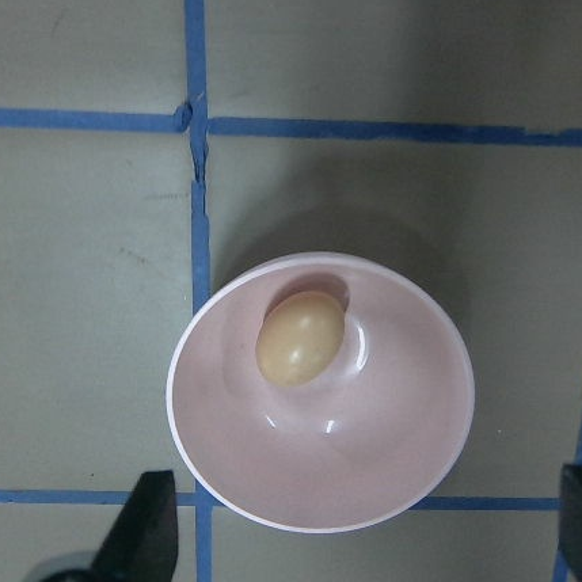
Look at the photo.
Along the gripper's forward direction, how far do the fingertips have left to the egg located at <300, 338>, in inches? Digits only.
7

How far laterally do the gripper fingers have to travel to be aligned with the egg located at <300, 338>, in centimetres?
left by 2

